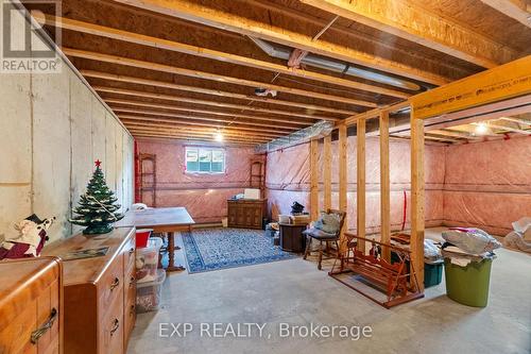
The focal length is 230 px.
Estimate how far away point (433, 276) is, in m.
3.027
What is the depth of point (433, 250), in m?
3.049
